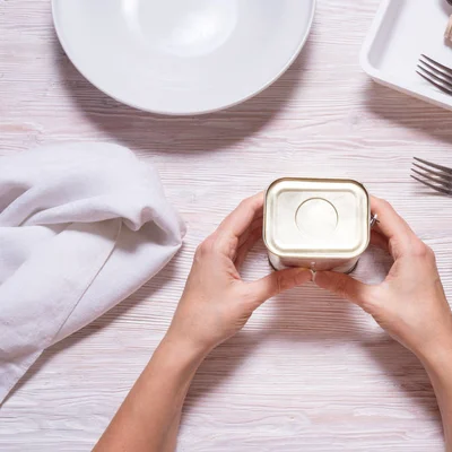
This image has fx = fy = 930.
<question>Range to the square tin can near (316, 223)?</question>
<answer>The distance from the camera to the square tin can near (316, 223) is 64.6 cm.</answer>
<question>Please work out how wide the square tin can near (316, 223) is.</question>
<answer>The breadth of the square tin can near (316, 223) is about 7.4 cm.</answer>
